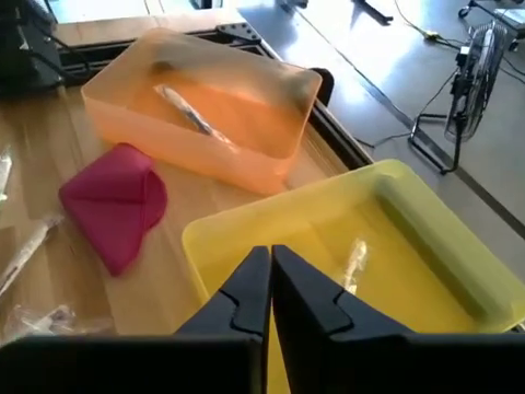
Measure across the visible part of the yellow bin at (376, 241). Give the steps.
Real size ≈ 26.9 cm
Opposite edges: (204, 218), (497, 258)
Size in pixels = √((497 - 204)² + (258 - 218)²) = 296 px
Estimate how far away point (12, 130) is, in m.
0.432
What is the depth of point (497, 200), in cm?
169.7
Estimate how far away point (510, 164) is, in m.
1.885
